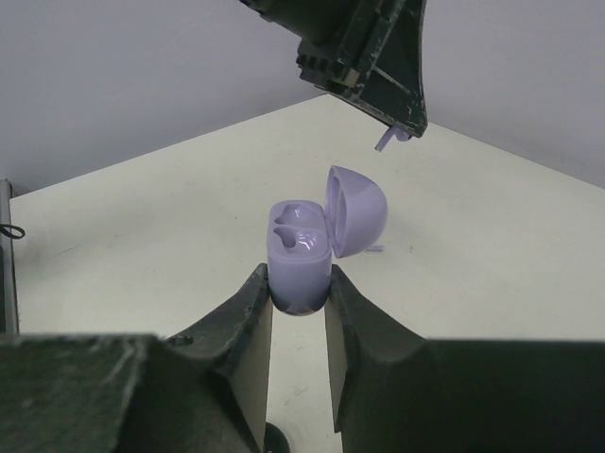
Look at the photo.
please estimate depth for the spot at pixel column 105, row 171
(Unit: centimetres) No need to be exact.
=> 64 cm
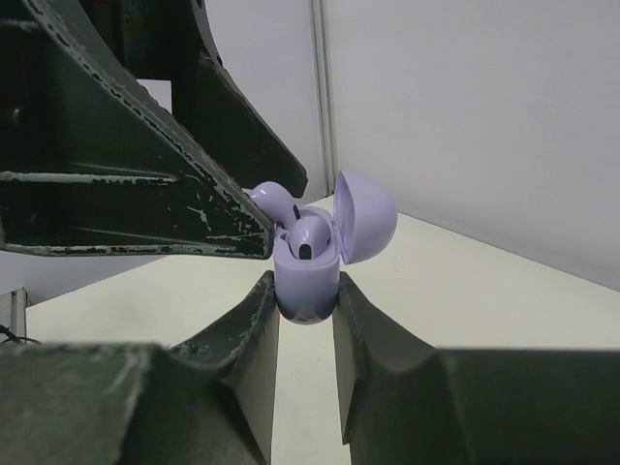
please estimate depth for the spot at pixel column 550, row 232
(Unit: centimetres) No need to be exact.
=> 60 cm
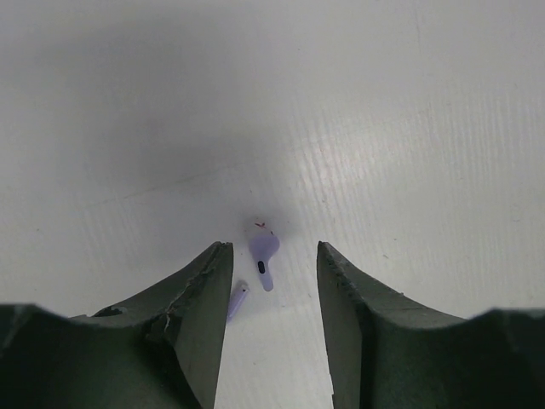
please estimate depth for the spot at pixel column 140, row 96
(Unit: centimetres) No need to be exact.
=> 16 cm
